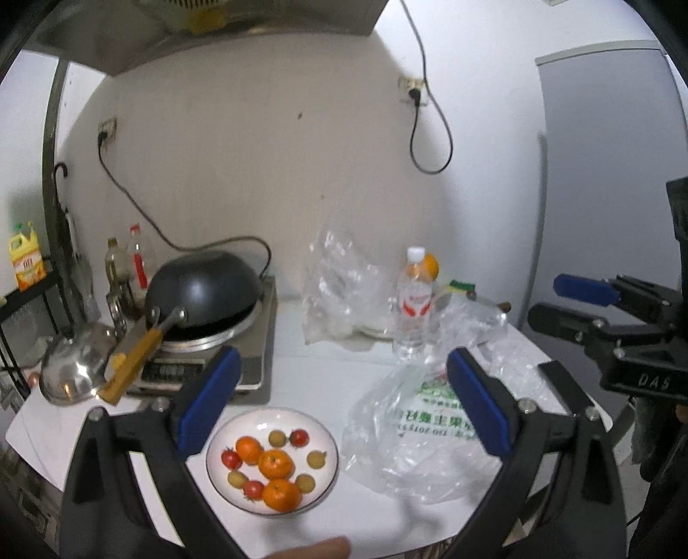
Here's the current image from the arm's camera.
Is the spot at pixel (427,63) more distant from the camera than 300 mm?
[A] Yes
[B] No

[A] Yes

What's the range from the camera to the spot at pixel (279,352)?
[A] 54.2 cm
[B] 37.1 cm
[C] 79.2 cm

[A] 54.2 cm

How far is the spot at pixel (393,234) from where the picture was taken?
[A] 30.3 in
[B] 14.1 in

[A] 30.3 in

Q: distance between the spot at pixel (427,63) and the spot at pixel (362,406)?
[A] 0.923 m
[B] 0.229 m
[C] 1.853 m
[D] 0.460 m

[A] 0.923 m

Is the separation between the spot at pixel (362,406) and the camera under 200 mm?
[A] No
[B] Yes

[A] No

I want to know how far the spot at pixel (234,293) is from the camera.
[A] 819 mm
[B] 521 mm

[B] 521 mm

